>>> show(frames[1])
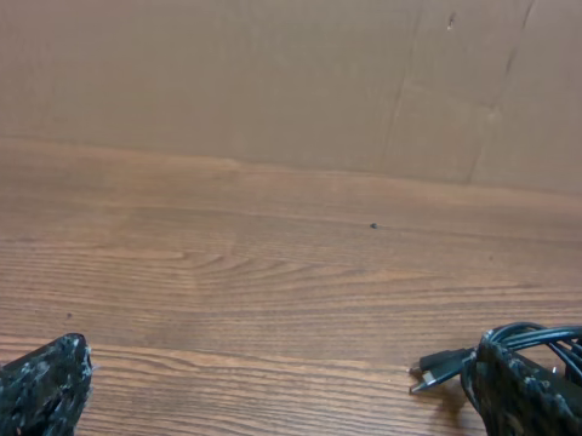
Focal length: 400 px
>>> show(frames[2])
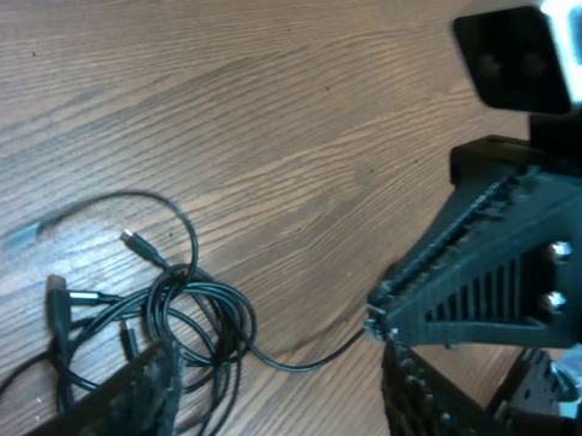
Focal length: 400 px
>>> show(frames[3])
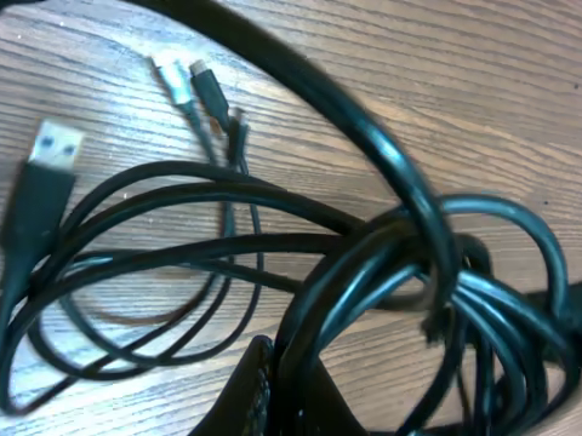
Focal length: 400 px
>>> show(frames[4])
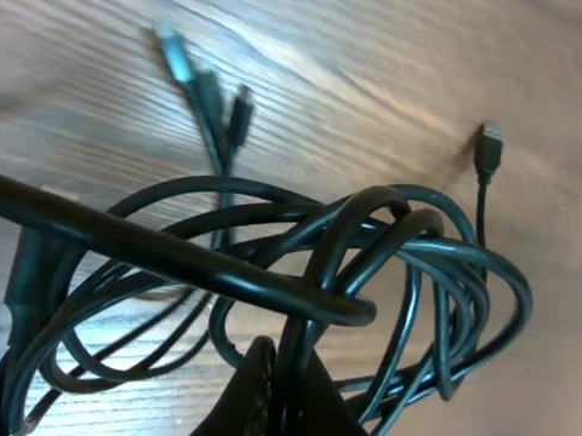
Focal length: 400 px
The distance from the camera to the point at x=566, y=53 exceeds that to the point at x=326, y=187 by 4.3 cm.
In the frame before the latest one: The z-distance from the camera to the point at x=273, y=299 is 27.2 cm.
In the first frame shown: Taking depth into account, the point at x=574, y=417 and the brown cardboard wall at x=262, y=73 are 55.6 cm apart.
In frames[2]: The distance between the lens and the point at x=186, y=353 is 31.0 cm.
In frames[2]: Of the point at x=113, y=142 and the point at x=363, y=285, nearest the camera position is the point at x=113, y=142.
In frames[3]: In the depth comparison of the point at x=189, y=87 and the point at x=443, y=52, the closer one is the point at x=189, y=87.
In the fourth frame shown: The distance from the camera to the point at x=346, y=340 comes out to 28.9 cm.
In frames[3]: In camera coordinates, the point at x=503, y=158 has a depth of 35.3 cm.
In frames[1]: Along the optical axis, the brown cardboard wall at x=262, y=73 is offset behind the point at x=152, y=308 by 23.0 cm.
